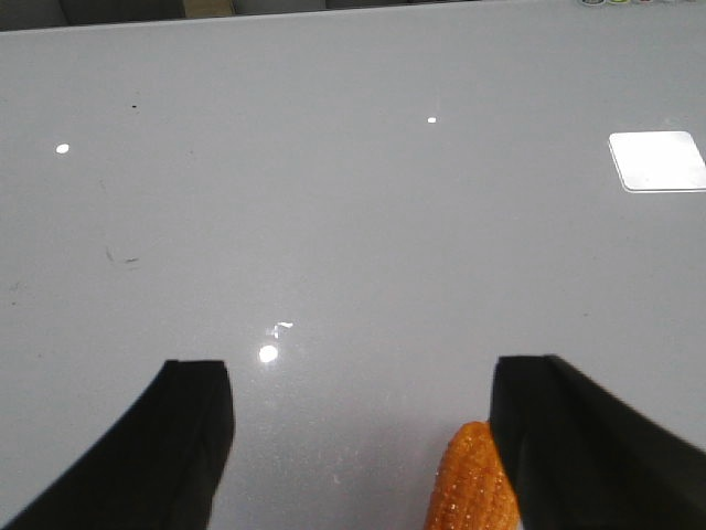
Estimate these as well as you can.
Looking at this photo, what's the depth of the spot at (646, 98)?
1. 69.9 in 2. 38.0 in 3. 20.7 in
3
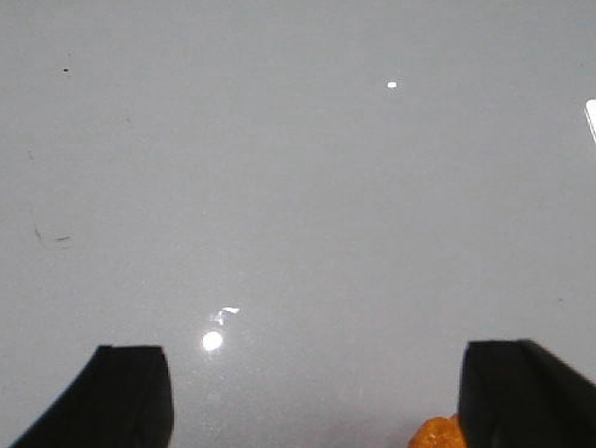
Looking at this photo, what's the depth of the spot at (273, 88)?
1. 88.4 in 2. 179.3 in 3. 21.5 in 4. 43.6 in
3
